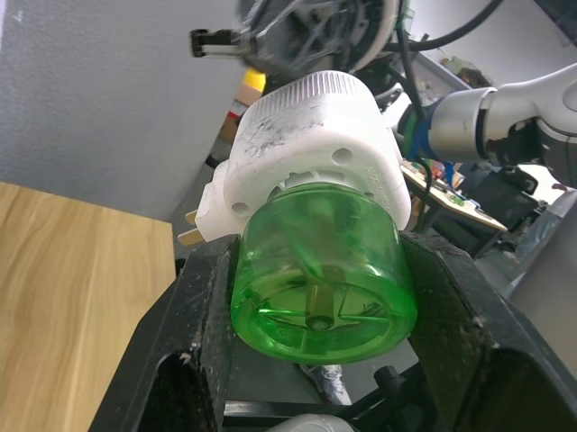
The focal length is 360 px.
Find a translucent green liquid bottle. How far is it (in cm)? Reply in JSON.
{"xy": [323, 292], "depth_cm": 7.6}
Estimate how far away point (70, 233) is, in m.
0.427
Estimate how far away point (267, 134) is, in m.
0.105
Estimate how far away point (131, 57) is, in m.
0.606
